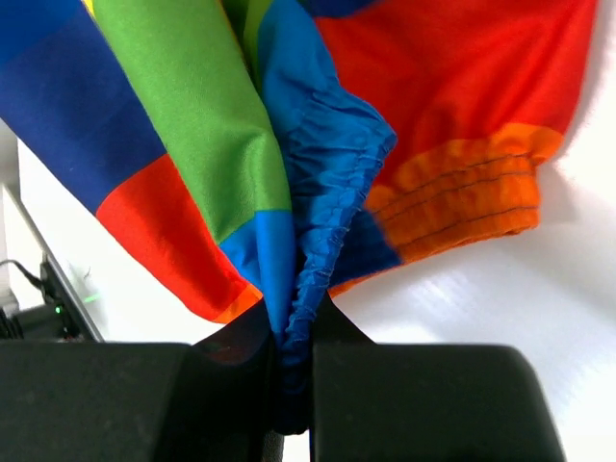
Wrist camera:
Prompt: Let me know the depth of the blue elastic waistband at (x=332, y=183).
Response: 4.3 in.

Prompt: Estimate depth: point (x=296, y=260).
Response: 4.0 in.

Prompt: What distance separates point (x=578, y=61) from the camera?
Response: 4.9 in.

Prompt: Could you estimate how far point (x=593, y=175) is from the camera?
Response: 5.2 in.

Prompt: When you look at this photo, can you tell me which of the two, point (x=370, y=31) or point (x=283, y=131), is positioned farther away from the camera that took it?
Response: Point (x=370, y=31).

